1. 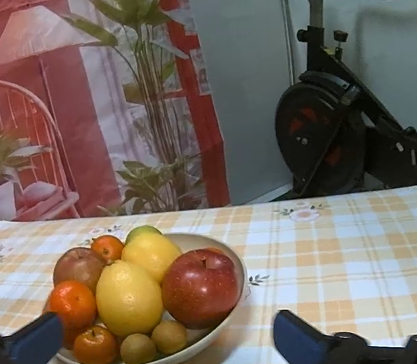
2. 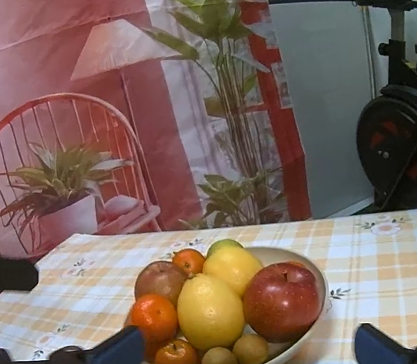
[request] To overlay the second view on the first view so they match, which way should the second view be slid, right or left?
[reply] Left
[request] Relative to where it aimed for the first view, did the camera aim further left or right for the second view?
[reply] Left
